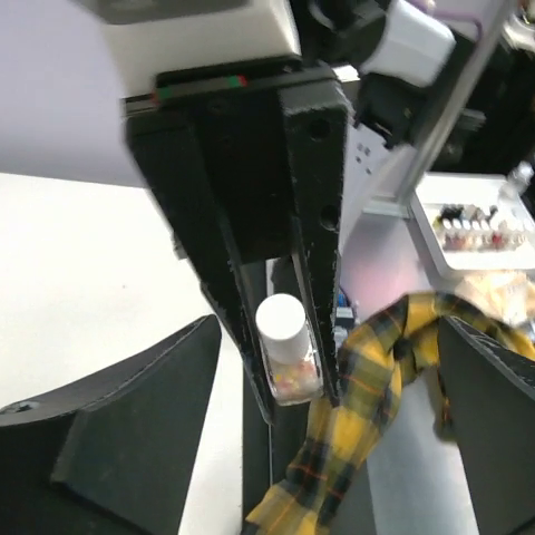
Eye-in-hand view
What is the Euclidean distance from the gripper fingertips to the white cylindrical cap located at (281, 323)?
1.6 centimeters

